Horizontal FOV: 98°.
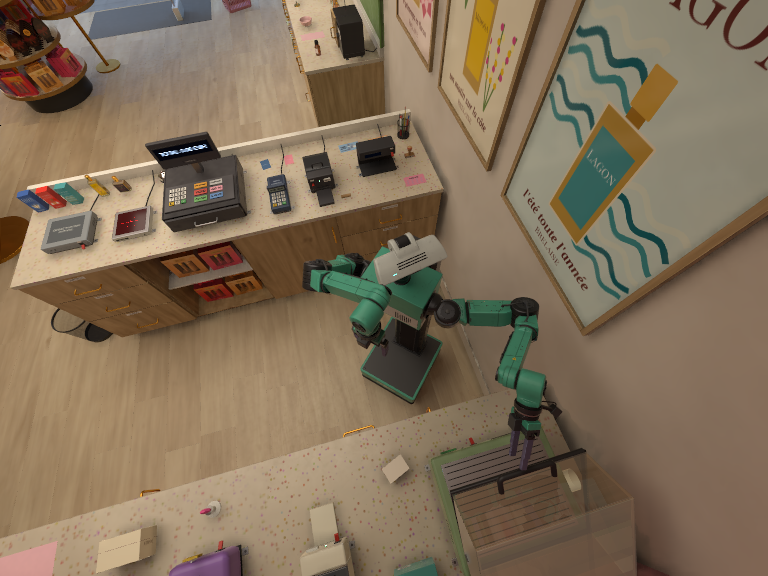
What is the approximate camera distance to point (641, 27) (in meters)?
0.676

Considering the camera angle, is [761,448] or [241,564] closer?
[761,448]

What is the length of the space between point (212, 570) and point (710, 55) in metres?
1.795

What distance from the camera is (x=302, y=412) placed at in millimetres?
2265

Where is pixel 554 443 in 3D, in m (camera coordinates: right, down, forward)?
(0.681, 0.621, 1.323)

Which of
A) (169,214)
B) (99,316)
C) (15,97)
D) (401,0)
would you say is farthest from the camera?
(15,97)

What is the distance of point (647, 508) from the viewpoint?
3.345 ft

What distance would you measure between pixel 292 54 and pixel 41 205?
3.626 meters

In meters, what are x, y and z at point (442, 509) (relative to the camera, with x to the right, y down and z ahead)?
(0.214, 0.809, 1.210)

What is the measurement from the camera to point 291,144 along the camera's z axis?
2.188m

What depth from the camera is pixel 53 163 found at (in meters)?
3.522

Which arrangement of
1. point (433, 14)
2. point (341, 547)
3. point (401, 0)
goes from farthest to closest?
1. point (401, 0)
2. point (433, 14)
3. point (341, 547)

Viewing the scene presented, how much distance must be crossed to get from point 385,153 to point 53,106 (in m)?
4.527

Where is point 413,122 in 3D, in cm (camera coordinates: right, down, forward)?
(20.9, -117.5, 235.3)

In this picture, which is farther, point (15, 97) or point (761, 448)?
point (15, 97)

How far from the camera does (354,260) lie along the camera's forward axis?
1.220m

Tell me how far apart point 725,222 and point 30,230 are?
3.002 m

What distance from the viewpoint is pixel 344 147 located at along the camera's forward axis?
2.173 m

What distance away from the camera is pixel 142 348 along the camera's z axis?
2.518 m

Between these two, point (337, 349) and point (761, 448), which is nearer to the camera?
point (761, 448)

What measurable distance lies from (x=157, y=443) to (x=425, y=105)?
2.787 m

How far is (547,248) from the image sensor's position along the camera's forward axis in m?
1.168

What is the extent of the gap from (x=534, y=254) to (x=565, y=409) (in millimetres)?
640
